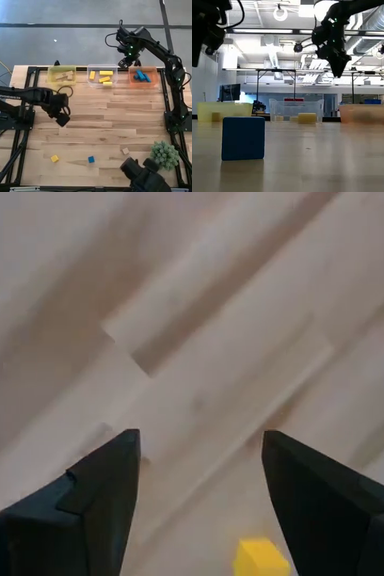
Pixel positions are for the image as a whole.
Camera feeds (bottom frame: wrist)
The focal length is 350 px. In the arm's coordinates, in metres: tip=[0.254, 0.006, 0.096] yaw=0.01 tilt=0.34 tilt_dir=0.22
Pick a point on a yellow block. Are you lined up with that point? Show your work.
Yellow block: at (261, 558)
Going straight down, the gripper lands at: (133, 370)
Offset right in the picture ≈ 0.095 m
Offset up in the picture ≈ -0.159 m
Picture right, in the arm's axes = (cos(yaw), sin(yaw)) = (cos(0.01), sin(0.01)) = (1.000, 0.010)
Picture up, in the arm's axes = (-sin(yaw), cos(yaw)) = (-0.010, 1.000)
Move = offset right × picture right + offset up × picture up = 0.095 × (1.000, 0.010) + (-0.159) × (-0.010, 1.000) = (0.097, -0.158) m
Goal = tip + move = (0.254, 0.006) + (0.097, -0.158) = (0.351, -0.152) m
Distance to move = √(0.097² + (-0.158)²) = 0.185 m
Lined up (within 0.02 m)? 0.185 ≥ 0.02, so no
